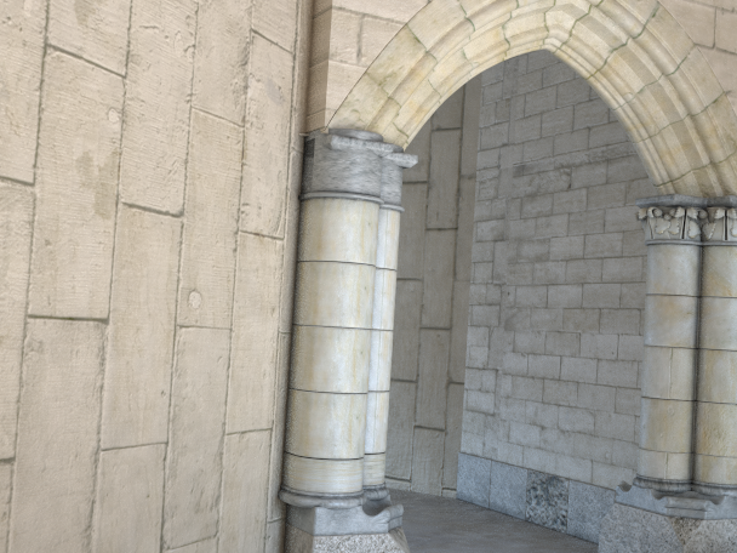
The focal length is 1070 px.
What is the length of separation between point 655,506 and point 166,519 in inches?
91.1

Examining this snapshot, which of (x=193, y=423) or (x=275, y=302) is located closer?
(x=193, y=423)

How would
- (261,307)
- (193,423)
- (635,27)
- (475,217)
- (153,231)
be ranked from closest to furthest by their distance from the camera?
1. (153,231)
2. (193,423)
3. (261,307)
4. (635,27)
5. (475,217)

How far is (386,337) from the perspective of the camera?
4.08m

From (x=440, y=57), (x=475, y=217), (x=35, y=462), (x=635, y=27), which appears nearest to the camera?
(x=35, y=462)

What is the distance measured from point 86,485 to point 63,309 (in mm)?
488

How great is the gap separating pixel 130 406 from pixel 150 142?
0.76m

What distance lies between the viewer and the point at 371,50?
3.95 meters

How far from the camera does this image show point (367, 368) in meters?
3.90

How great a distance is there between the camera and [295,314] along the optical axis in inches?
156

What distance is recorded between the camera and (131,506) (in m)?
3.12

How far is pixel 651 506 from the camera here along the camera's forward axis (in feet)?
15.3

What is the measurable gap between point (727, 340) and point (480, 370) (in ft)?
7.83

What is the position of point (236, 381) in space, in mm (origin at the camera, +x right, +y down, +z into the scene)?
(-439, 351, 3641)

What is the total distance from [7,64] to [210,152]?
909 mm

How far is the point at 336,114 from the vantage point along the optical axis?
389 cm

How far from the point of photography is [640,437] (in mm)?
4788

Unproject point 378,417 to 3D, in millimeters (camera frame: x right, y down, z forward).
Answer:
(40, 531, 4051)

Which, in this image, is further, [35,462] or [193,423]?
[193,423]

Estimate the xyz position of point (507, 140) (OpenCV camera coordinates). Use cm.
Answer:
(88, -86, 674)

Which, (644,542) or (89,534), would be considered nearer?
(89,534)

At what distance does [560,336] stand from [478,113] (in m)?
1.80

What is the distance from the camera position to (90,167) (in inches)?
114
